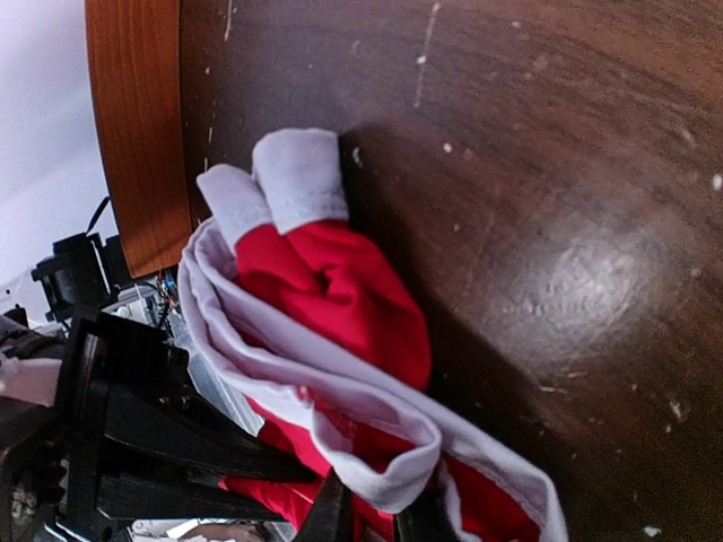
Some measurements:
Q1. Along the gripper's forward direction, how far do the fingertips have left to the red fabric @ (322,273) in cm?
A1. 1.0 centimetres.

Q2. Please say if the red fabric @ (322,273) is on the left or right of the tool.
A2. Left.

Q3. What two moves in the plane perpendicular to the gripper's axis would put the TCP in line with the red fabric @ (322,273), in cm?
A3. Left 1.1 centimetres / up 5.4 centimetres.

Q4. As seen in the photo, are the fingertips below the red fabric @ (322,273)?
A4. Yes.

